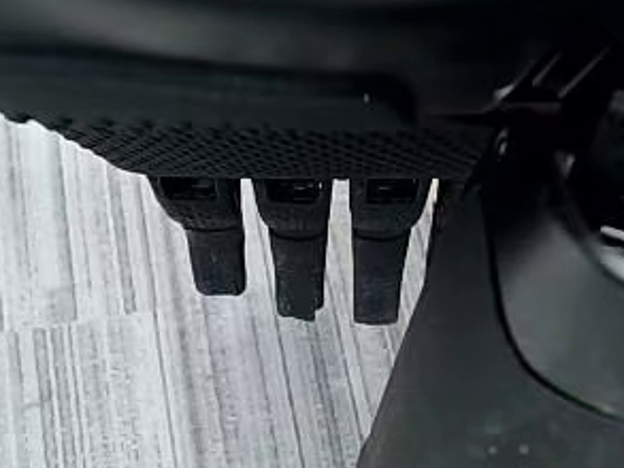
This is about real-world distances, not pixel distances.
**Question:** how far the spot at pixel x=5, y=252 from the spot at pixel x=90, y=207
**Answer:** Approx. 9.1 centimetres.

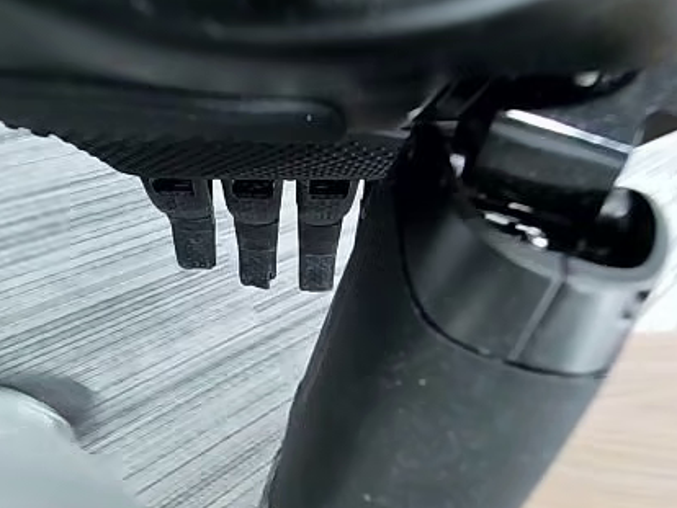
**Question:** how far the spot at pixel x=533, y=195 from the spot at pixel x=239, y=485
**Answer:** Approx. 66.8 centimetres.

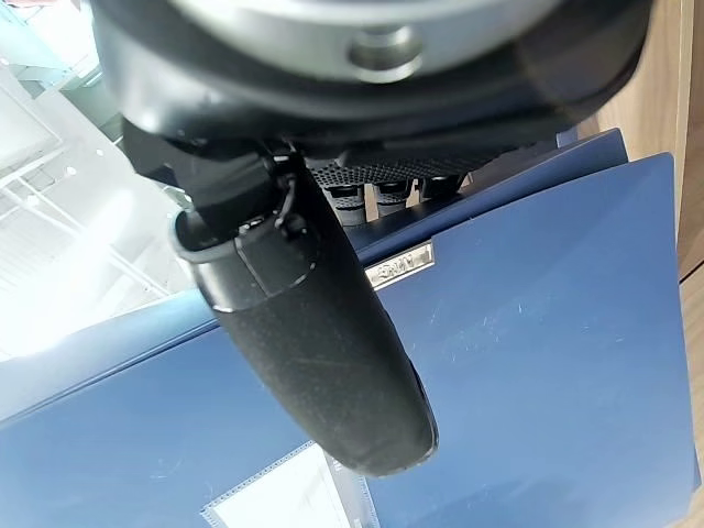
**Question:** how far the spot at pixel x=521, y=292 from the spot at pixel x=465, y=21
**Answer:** Approx. 11.9 centimetres.

